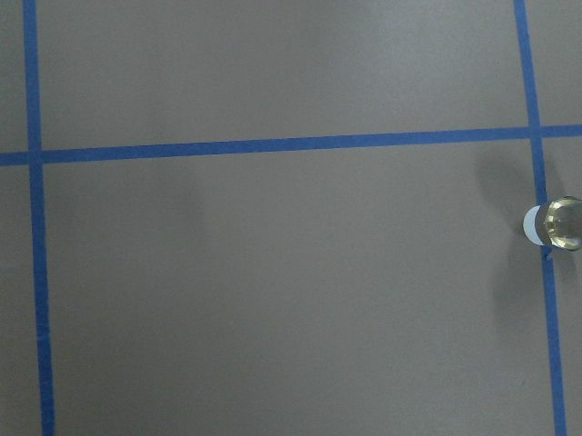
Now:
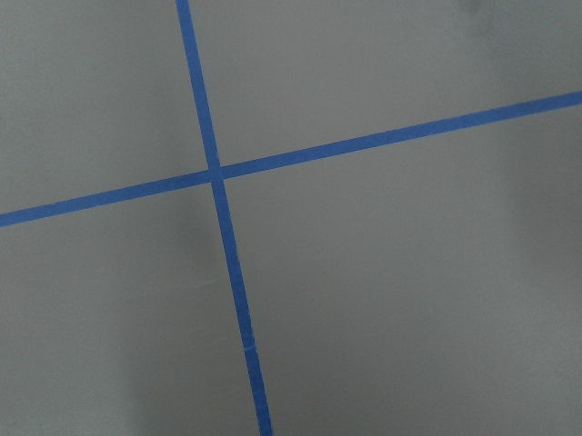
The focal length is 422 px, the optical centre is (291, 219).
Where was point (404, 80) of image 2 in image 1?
[239, 96]
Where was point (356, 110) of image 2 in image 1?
[189, 117]
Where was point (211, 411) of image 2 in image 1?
out of view
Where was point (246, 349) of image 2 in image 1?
[40, 338]
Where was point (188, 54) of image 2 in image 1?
[27, 33]
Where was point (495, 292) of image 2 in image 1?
[293, 311]
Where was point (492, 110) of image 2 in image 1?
[317, 138]
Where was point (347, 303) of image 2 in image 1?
[150, 305]
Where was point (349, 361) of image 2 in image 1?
[143, 362]
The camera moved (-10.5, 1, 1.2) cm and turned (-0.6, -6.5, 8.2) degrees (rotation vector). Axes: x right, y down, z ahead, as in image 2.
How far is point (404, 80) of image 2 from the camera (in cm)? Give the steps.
Same point in image 1: (239, 96)
Lens distortion: small
Corrected for the turn = (239, 96) rotated by (0.6, 6.5, -8.2) degrees = (270, 98)
Parallax in x = 270 - 404 = -134 px
Pixels from centre = 270 - 291 = -21 px
Depth = (focal length * move right - pixels from centre * move ahead) / parallax = (422 * (-10.5) - (-21) * 1.2) / (-134) = (-4431 - (-25.2)) / (-134) = -4405.8 / (-134) = 32.9 cm
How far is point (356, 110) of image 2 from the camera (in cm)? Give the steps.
Same point in image 1: (189, 117)
Lens distortion: small
Corrected for the turn = (189, 117) rotated by (0.6, 6.5, -8.2) degrees = (225, 127)
Parallax in x = 225 - 356 = -131 px
Pixels from centre = 225 - 291 = -66 px
Depth = (focal length * move right - pixels from centre * move ahead) / parallax = (422 * (-10.5) - (-66) * 1.2) / (-131) = (-4431 - (-79.2)) / (-131) = -4351.8 / (-131) = 33.2 cm
